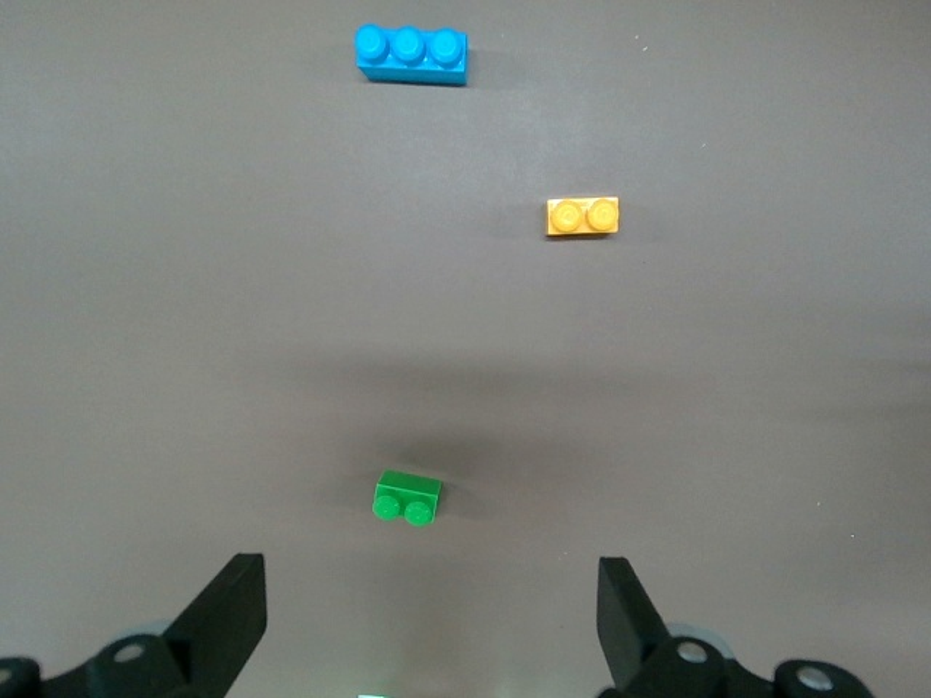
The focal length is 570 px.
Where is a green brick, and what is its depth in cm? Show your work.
Location: (406, 499)
Edge pixels: (374, 491), (438, 505)
Span in pixels = √((438 − 374)² + (505 − 491)²) = 66 px
True span ≈ 6.5 cm
Depth = focal length × true span / span in pixels = 570 × 6.5 / 66 = 56.1 cm
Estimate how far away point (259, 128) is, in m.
0.530
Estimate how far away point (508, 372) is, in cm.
56.9
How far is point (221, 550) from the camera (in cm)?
62.4
